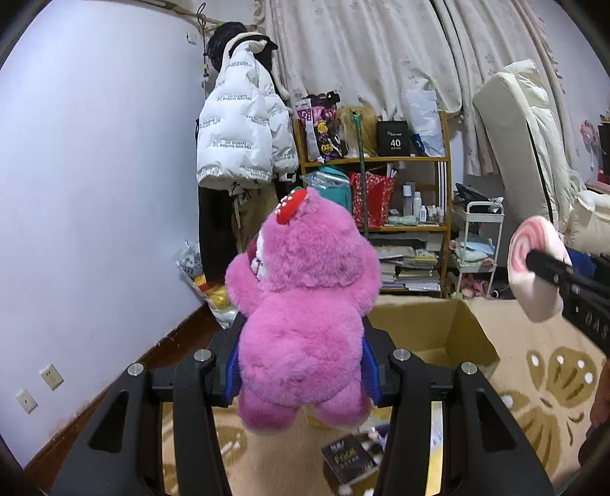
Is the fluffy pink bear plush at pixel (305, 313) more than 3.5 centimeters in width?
Yes

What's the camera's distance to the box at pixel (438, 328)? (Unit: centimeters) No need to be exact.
34 centimeters, roughly.

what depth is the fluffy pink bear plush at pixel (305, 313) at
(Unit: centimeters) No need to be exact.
About 8 centimeters from the camera.

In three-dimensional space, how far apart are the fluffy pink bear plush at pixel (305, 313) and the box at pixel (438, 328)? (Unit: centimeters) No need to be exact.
Approximately 36 centimeters.

